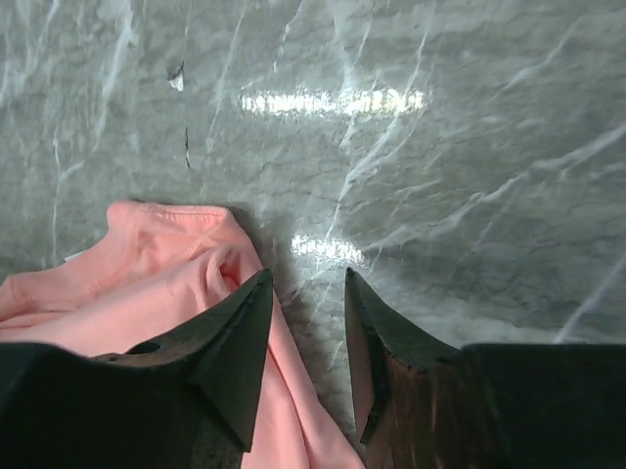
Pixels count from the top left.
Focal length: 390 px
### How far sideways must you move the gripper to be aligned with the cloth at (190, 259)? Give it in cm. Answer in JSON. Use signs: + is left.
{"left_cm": 6.2}

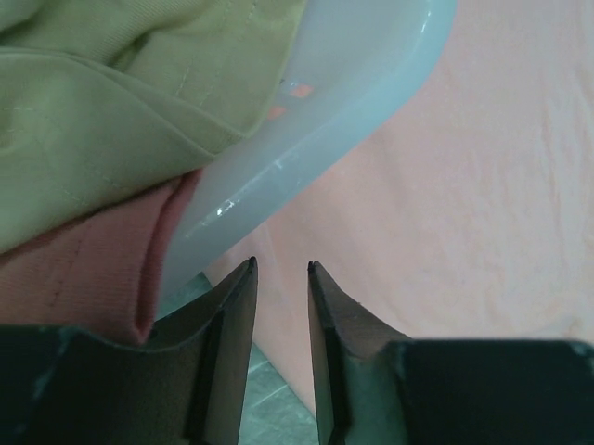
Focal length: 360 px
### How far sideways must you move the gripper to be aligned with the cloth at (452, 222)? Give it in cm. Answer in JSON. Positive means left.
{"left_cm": -13.6}

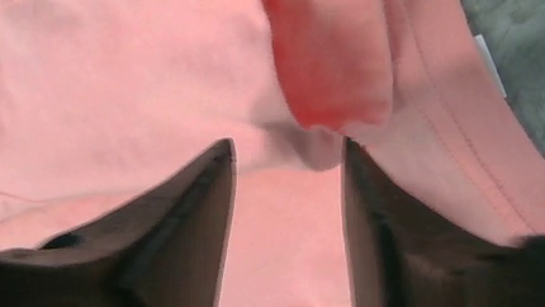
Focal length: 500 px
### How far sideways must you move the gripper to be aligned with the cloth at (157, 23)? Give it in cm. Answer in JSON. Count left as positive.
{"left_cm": 5.1}

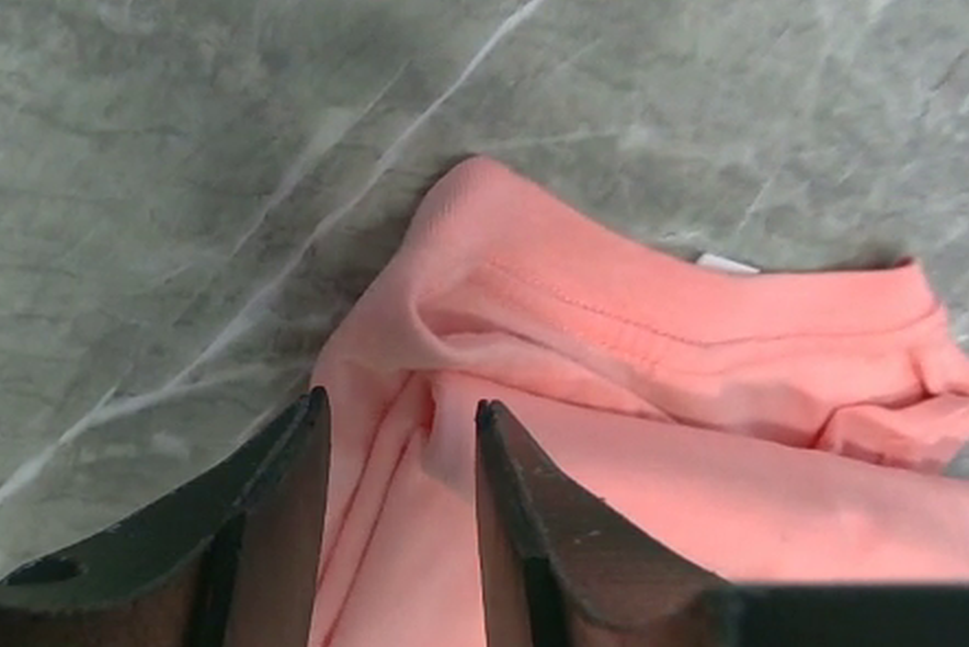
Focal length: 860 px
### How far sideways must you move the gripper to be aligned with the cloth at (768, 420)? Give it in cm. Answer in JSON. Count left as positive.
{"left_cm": -10.2}

